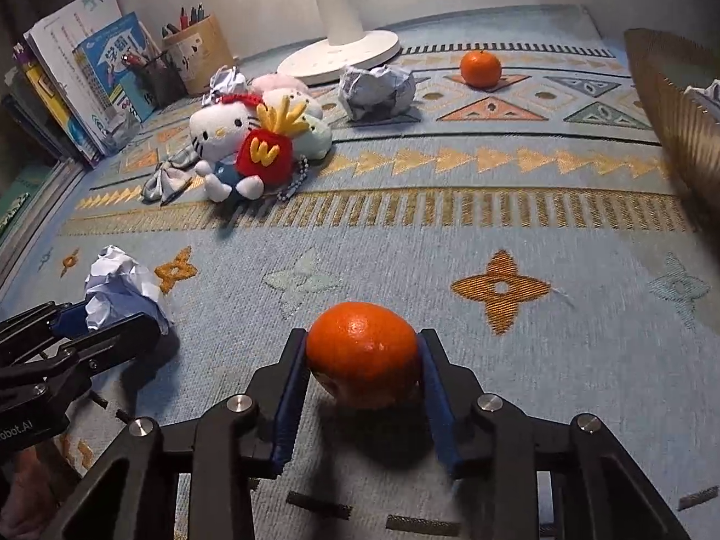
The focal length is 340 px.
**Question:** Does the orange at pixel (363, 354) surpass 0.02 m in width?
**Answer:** Yep.

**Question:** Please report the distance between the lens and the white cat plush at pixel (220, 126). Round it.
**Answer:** Maybe 21 cm.

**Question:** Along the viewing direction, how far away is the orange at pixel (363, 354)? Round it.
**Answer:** Depth: 10 cm.

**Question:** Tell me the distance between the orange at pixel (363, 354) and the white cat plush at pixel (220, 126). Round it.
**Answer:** ~19 cm

